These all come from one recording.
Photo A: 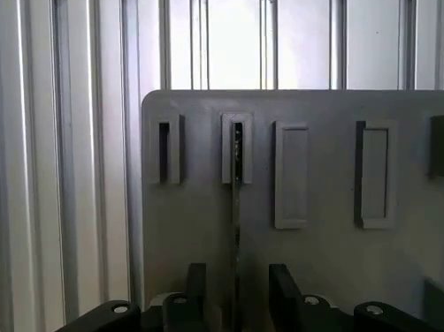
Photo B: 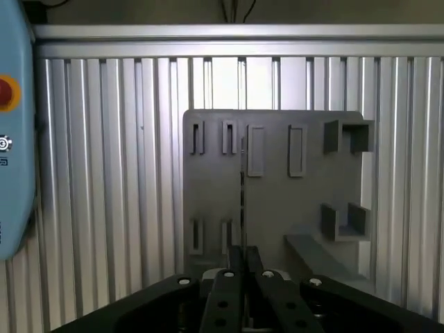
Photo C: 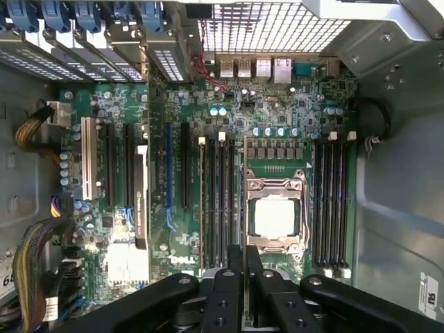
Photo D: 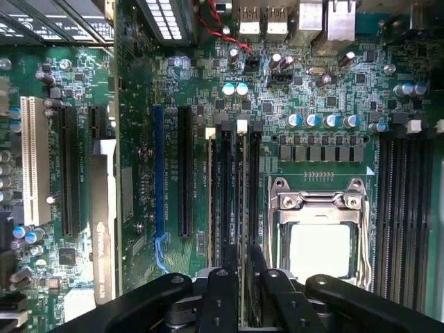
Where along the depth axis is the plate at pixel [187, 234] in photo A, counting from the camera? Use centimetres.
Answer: 19.6
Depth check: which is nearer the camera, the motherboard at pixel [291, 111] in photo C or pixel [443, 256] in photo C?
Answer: pixel [443, 256] in photo C
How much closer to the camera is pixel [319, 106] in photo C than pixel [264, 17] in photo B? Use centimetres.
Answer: 78.0
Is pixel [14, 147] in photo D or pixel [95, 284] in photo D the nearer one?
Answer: pixel [95, 284] in photo D
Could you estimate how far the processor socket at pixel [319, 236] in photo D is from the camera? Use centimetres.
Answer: 19.3
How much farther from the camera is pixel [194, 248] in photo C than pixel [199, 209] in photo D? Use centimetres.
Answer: 10.5
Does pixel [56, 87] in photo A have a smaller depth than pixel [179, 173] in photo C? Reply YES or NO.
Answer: YES
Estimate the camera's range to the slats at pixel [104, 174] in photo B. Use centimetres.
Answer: 31.6
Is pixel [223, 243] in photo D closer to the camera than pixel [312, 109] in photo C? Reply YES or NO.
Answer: YES
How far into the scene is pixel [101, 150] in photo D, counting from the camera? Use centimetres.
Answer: 12.7
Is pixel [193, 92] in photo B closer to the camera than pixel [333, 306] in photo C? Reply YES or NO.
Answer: NO
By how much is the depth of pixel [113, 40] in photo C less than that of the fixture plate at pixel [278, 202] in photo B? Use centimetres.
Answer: 13.2
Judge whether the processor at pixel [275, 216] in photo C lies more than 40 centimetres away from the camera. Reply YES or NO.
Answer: NO
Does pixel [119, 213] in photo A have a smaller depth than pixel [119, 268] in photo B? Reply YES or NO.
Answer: YES
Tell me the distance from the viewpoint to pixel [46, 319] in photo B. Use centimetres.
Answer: 32.4
